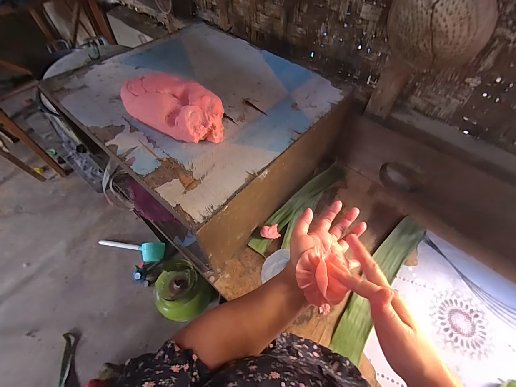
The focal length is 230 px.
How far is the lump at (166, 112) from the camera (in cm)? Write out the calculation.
Edges: (120, 92), (222, 120)
True span ~ 21.5 cm
Span in pixels = sqrt((222 - 120)**2 + (120 - 92)**2) = 106 px
Distance from the camera = focal length * true span / span in pixels = 230 * 21.5 / 106 = 46.7 cm
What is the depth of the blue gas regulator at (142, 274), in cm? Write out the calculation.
Edges: (143, 262), (144, 286)
True span ~ 13.1 cm
Span in pixels = sqrt((144 - 143)**2 + (286 - 262)**2) = 24 px
Distance from the camera = focal length * true span / span in pixels = 230 * 13.1 / 24 = 125.5 cm
